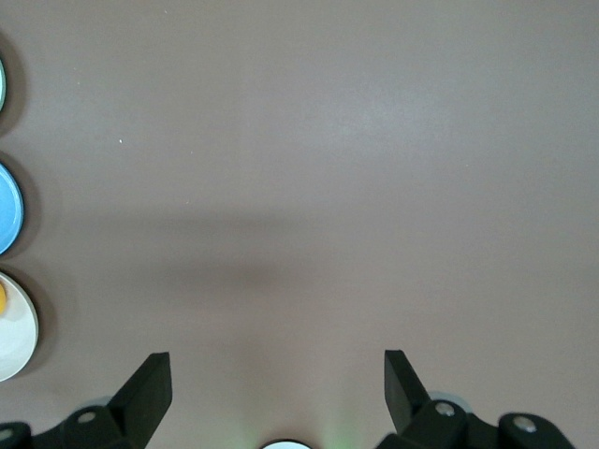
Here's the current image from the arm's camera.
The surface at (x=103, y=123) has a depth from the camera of 58 cm.
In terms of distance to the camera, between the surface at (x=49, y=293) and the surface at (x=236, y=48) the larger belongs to the surface at (x=49, y=293).
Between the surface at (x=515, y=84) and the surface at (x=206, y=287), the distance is 60 cm.
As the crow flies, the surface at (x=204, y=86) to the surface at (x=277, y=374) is 51 cm.
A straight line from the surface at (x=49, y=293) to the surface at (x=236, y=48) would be 53 cm long.
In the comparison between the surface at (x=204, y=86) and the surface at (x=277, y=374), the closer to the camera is the surface at (x=204, y=86).
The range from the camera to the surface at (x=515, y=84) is 55 cm.
